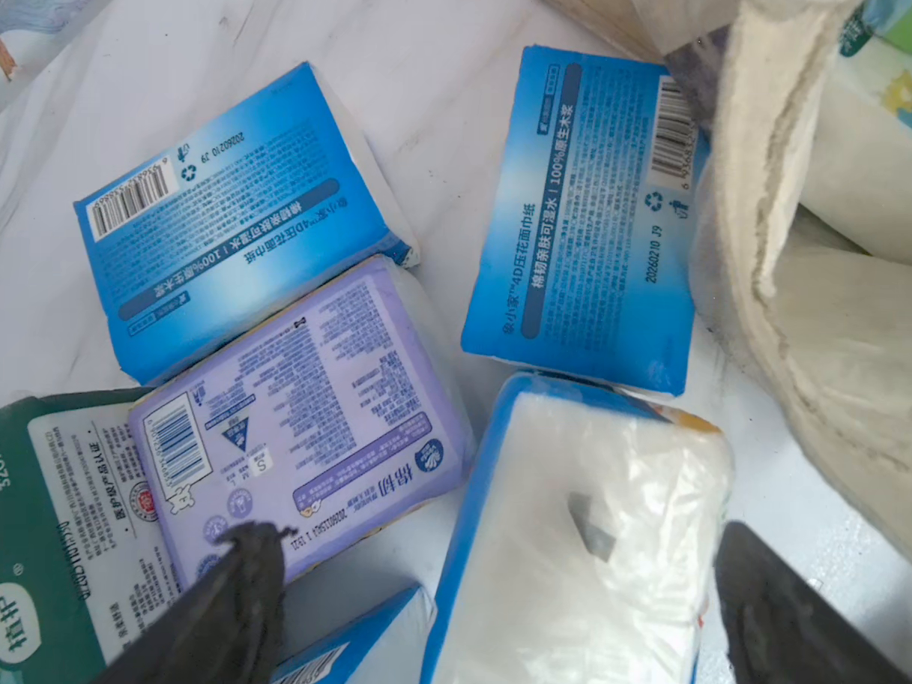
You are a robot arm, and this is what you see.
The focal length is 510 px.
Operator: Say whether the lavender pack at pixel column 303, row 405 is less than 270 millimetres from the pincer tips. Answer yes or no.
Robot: yes
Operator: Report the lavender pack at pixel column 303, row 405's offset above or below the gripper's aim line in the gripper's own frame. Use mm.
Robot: 59 millimetres down
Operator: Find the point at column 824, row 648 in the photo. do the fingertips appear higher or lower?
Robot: higher
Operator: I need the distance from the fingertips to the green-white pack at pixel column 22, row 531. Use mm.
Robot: 203 millimetres
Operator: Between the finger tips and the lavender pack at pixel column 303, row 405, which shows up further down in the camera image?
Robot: the finger tips
